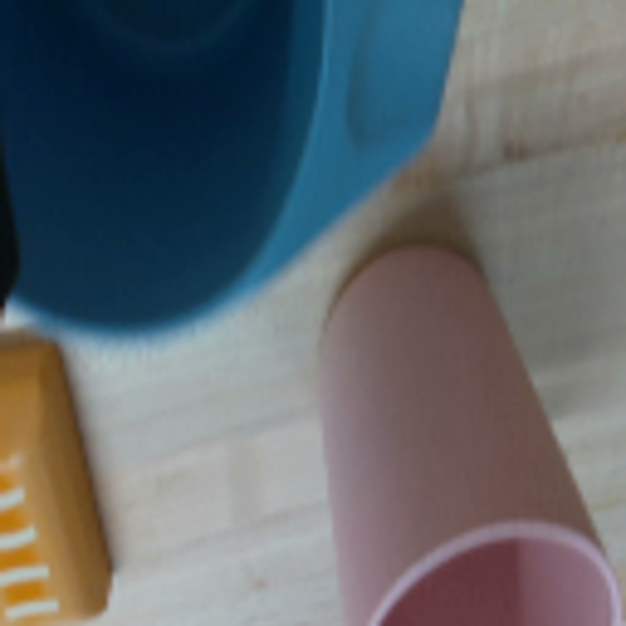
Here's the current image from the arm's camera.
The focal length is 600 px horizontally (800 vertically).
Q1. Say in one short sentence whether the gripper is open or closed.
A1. It can't be told from this photo, as the gripper isn't clearly in view.

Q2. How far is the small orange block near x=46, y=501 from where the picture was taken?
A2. 8.7 inches.

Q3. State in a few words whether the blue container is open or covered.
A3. Open, with no cover

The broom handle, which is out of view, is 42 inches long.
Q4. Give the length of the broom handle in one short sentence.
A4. The broom handle is 42 inches long.

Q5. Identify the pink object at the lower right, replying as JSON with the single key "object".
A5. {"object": "cup"}

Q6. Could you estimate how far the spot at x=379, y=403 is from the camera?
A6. 7.2 inches.

